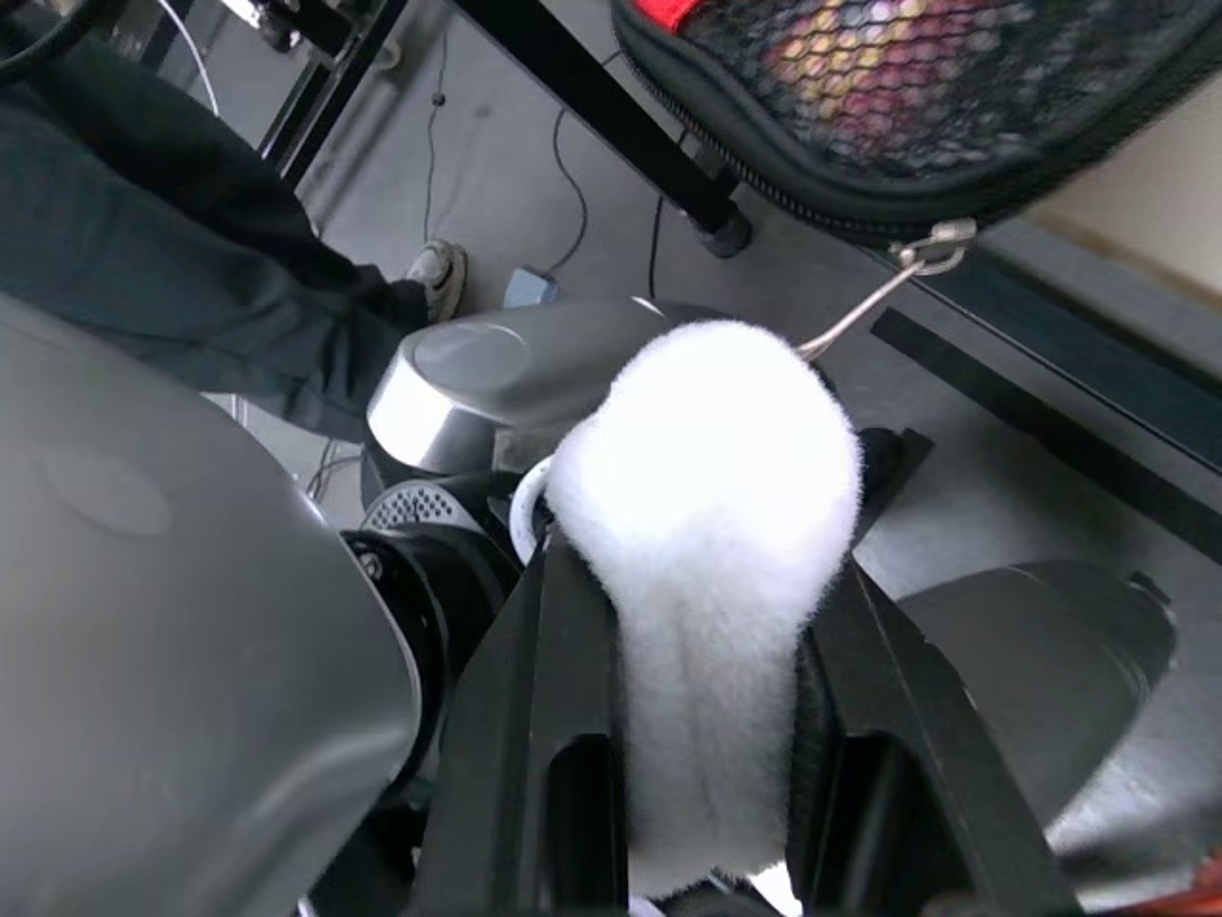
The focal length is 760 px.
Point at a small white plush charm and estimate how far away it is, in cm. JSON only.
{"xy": [701, 495], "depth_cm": 6.9}
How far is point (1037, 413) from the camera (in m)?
0.790
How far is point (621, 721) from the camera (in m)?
0.066
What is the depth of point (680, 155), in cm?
80.0
